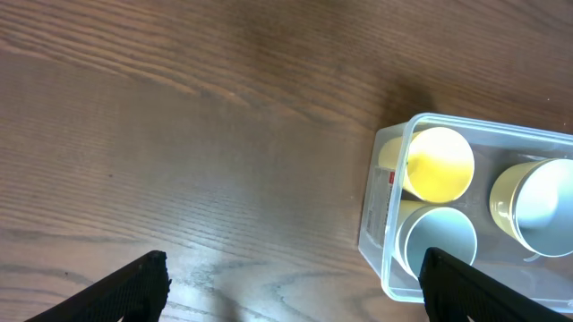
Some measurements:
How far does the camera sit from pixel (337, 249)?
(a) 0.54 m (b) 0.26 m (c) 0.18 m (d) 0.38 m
(d) 0.38 m
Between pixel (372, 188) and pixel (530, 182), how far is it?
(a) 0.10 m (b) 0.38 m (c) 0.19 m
(c) 0.19 m
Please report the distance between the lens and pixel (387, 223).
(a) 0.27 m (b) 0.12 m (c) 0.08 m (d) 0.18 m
(a) 0.27 m
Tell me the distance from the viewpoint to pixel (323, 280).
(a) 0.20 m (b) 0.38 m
(b) 0.38 m
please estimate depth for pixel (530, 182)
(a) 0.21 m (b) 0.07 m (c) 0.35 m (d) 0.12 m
(c) 0.35 m
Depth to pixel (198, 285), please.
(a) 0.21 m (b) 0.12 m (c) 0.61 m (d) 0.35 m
(d) 0.35 m
